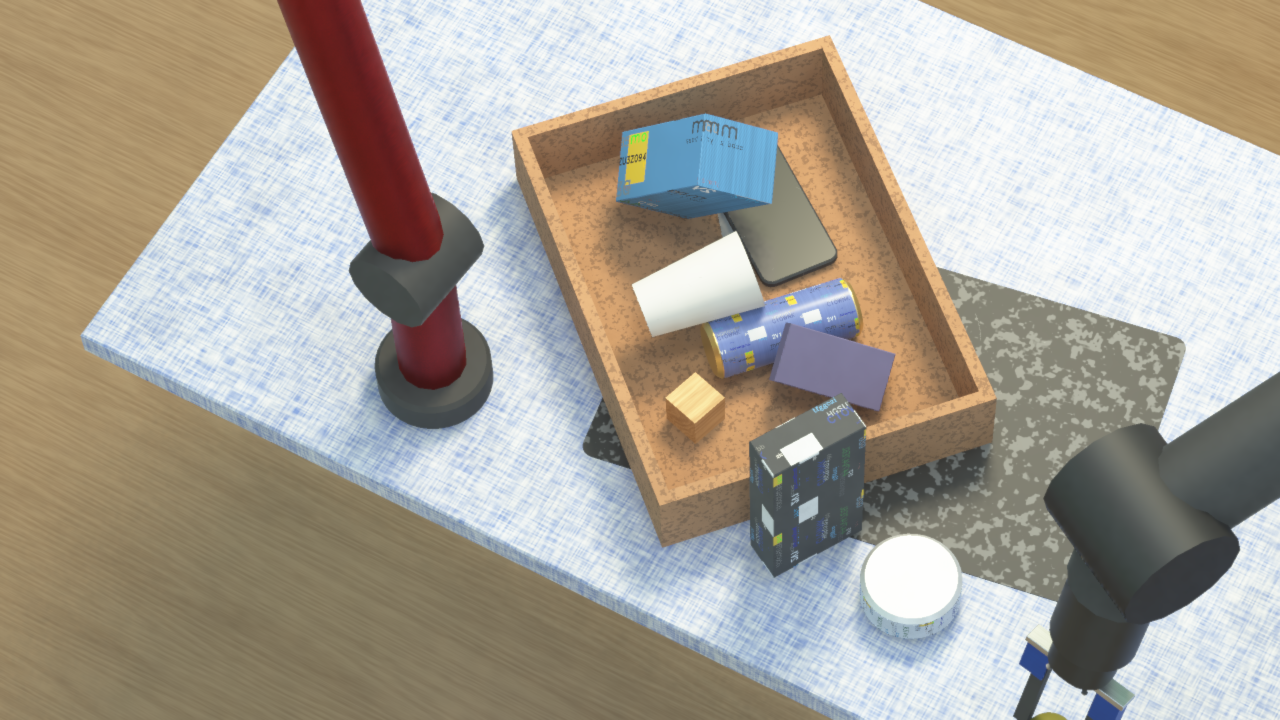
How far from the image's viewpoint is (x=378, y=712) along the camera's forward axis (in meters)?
3.96

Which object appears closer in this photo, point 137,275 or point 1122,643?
point 1122,643

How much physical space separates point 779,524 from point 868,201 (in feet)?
1.29

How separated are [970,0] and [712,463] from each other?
1426 millimetres

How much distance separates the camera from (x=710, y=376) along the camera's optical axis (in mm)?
3183

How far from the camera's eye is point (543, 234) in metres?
3.23

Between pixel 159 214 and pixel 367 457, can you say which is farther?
pixel 159 214

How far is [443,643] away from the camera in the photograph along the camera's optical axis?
4003 mm

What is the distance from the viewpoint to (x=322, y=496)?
13.455ft

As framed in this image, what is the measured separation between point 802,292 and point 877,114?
23.9 cm

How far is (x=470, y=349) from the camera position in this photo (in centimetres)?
316.9

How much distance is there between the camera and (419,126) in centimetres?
333.2

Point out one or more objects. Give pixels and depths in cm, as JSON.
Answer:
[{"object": "box", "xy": [807, 484], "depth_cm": 297.6}]

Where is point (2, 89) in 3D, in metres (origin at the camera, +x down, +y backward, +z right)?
(-0.325, -4.400, -0.765)

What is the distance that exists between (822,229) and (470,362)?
0.34 meters

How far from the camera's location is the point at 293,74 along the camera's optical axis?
3366mm

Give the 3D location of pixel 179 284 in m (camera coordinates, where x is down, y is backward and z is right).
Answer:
(-0.067, -3.254, -0.409)

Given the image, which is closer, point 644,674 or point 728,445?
point 728,445
